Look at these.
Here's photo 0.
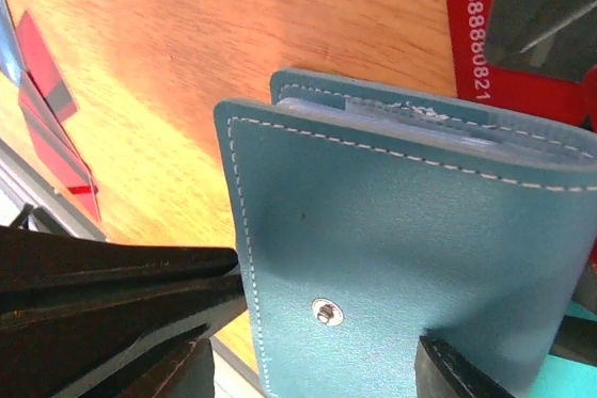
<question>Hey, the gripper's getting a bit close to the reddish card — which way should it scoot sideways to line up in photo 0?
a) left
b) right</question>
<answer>a</answer>
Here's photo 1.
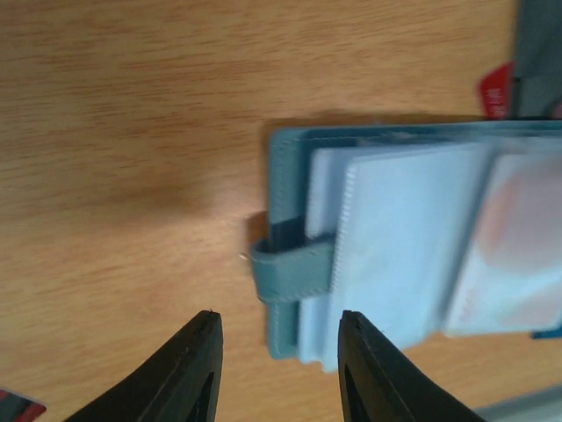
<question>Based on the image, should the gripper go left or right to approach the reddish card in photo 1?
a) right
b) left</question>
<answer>a</answer>
